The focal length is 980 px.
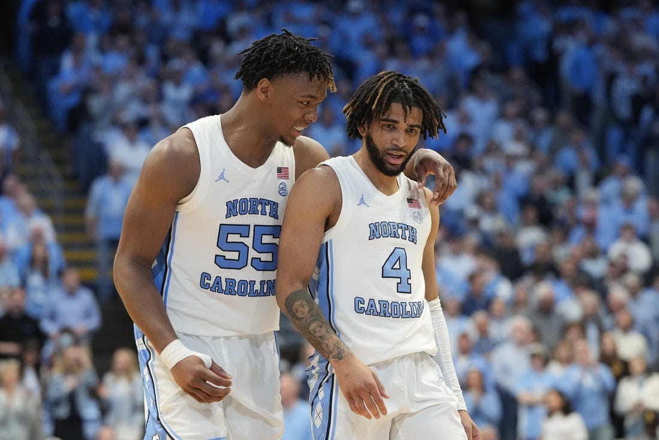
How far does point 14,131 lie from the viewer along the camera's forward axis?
15.5 meters

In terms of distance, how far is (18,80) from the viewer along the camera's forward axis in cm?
1819

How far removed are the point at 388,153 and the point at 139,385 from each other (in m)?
7.32

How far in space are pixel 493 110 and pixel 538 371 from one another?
6.92 m

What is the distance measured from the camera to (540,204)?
16.2 metres

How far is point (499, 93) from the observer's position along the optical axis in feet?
62.7

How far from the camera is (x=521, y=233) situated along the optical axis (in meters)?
15.7

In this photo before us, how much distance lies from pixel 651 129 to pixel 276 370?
50.1 feet

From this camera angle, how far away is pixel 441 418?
463cm

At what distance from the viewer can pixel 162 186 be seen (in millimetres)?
4594

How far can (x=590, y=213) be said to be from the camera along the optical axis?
16.1m

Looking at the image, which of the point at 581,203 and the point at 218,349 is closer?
the point at 218,349

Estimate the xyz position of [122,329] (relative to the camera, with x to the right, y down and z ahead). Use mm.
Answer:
(-2844, 1496, 13414)

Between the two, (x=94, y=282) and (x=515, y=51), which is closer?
(x=94, y=282)

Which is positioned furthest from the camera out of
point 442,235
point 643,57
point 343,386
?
point 643,57

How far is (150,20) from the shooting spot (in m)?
17.2

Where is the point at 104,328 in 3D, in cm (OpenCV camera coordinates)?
(-306, 148, 1333)

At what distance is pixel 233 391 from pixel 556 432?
24.4ft

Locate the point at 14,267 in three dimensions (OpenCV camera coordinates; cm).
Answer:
(-391, 59, 1215)

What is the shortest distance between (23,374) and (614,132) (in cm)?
1252

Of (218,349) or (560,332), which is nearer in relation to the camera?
(218,349)

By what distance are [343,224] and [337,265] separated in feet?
0.65

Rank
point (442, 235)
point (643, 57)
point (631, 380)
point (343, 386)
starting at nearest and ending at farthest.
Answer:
point (343, 386) < point (631, 380) < point (442, 235) < point (643, 57)
